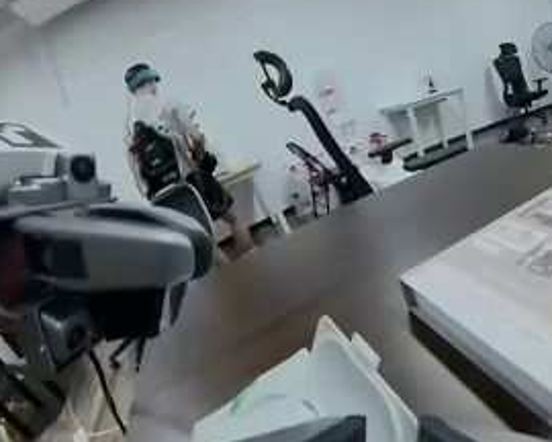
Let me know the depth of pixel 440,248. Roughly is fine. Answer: 0.32 m.
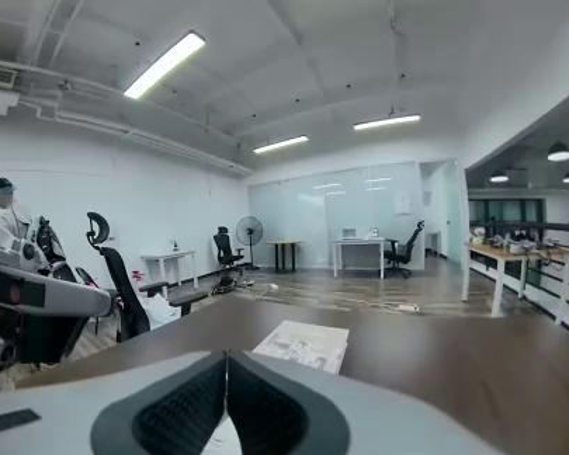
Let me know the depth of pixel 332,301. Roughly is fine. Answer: 2.97 m.
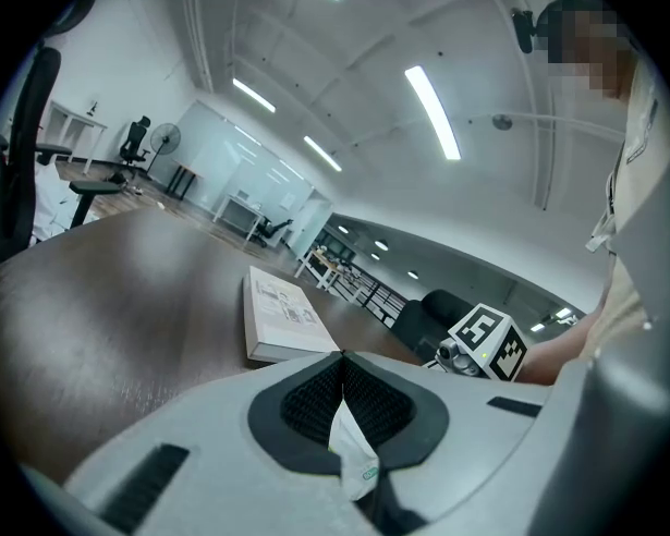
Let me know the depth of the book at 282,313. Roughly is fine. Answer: 0.30 m.
